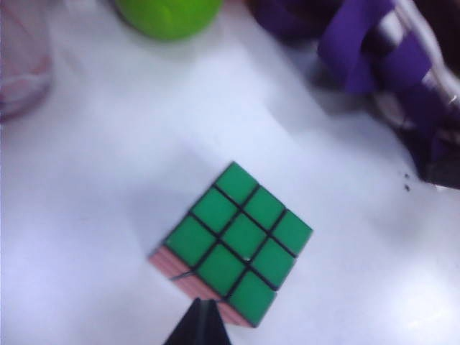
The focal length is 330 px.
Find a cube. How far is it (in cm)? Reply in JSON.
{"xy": [231, 253], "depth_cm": 15.0}
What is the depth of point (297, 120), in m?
0.27
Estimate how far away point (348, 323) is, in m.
0.22
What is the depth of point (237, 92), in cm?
26.2
